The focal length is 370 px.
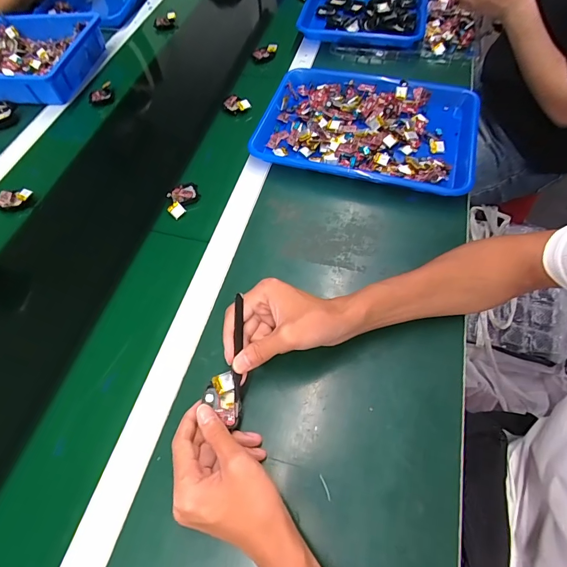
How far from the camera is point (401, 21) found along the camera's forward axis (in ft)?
2.35

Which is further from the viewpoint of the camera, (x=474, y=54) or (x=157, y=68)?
(x=157, y=68)

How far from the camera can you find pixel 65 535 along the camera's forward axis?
336 mm

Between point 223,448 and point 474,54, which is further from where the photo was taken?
point 474,54

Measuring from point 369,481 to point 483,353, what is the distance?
490mm

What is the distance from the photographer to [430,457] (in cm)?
36.6

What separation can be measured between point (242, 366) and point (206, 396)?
0.163 feet

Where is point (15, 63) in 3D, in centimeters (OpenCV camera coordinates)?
(-57.3, -47.0, 74.7)

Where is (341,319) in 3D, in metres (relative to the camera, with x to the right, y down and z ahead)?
(0.056, 0.035, 0.362)

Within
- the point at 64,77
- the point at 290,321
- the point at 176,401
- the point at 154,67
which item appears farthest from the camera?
the point at 154,67

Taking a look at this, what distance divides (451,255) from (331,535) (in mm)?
310

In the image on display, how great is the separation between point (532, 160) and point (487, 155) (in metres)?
0.09

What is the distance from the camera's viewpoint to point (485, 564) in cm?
36.3

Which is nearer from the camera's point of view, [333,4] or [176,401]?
[176,401]

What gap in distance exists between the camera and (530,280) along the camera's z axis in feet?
1.35

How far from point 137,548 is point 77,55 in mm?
842

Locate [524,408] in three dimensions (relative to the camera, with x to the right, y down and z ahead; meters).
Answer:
(0.448, 0.234, 0.711)

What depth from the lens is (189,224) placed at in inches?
21.03

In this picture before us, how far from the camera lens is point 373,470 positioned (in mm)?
364

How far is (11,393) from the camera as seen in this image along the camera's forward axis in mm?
776

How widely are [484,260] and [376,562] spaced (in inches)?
12.28

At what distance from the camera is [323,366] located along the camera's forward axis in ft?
1.36

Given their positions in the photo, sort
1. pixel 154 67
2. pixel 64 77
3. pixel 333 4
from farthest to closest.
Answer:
pixel 154 67, pixel 333 4, pixel 64 77
